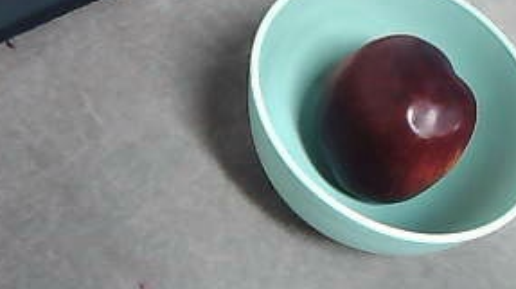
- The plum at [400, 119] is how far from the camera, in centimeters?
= 30.7
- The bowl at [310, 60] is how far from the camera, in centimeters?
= 35.1
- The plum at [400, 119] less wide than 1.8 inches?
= no
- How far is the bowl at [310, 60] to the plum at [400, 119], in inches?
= 2.6
